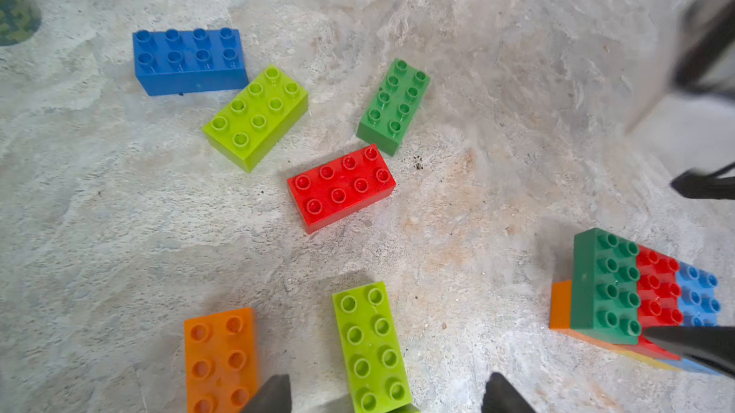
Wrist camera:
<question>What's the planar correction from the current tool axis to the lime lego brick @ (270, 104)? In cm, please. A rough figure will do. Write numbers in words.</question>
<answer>Left: seven centimetres / up: five centimetres</answer>
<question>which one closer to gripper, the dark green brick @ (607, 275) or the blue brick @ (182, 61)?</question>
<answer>The dark green brick</answer>
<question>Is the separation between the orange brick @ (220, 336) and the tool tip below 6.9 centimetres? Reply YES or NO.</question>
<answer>NO</answer>
